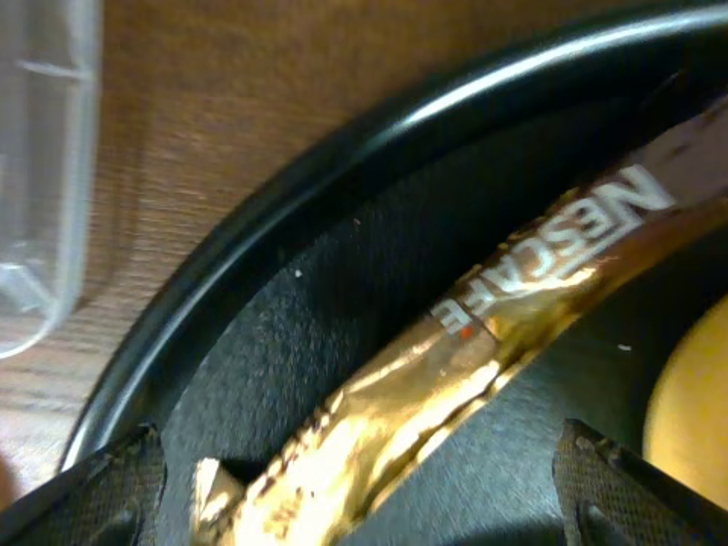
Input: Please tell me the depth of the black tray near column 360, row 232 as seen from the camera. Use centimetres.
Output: 12.6
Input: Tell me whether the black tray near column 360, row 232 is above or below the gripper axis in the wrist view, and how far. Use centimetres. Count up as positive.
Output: 2.6
